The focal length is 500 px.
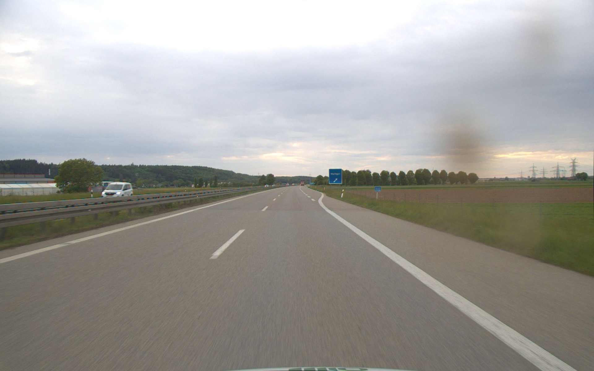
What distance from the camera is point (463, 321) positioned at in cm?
565

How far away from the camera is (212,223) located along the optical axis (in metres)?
19.2

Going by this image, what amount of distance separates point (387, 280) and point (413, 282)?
0.44 metres

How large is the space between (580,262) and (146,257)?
856 cm

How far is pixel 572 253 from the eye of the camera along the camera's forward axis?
992 cm

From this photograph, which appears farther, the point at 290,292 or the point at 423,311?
the point at 290,292

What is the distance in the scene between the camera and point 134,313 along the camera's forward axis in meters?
5.86

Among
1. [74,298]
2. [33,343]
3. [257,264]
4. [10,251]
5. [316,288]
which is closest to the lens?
[33,343]

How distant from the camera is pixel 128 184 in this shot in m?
50.5

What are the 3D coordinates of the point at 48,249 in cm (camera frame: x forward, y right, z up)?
(1116, -566, -144)

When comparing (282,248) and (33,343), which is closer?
(33,343)

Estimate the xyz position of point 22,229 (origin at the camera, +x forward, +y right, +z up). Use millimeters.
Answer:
(14292, -8003, -1278)

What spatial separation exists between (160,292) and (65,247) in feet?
19.4

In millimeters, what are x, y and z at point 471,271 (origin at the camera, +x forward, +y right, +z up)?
(8909, 3023, -1520)

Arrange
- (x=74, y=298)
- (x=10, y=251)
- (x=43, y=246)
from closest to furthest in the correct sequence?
1. (x=74, y=298)
2. (x=10, y=251)
3. (x=43, y=246)

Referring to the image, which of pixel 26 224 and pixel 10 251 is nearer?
pixel 10 251

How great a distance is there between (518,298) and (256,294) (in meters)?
3.60

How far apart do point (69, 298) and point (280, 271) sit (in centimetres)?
347

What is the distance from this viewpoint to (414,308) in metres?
6.25

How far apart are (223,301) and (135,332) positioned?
60.1 inches

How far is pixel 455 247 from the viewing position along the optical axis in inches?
489

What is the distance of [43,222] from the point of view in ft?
45.5

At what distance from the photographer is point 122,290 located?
710cm
